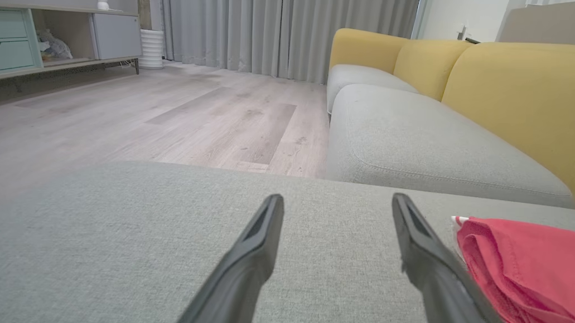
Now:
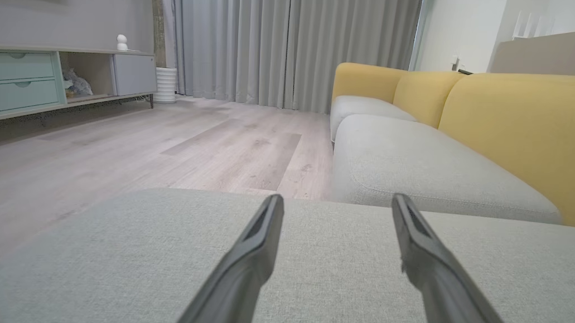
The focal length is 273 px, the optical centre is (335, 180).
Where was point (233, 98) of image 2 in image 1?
[224, 65]
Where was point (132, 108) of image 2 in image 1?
[116, 74]
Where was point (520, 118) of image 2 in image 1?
[533, 92]
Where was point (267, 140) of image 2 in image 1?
[260, 110]
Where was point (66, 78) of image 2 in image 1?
[41, 40]
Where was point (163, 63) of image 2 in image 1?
[148, 24]
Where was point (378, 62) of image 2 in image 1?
[379, 28]
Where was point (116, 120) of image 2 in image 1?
[99, 86]
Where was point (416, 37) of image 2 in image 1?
[420, 2]
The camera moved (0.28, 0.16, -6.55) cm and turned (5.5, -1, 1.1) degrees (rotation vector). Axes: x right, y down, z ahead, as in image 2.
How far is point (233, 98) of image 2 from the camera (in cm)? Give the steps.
In image 1: (224, 65)
Lens distortion: small
Without the rotation = (224, 65) rotated by (-5.5, 1, -1.1) degrees = (231, 97)
Parallax in x = 231 - 233 = -2 px, too small to triangulate
Depth by eye ≈ 355.3 cm
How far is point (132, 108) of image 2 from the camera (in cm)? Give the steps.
In image 1: (116, 74)
Lens distortion: too large to triangulate
Depth by eye ≈ 243.0 cm
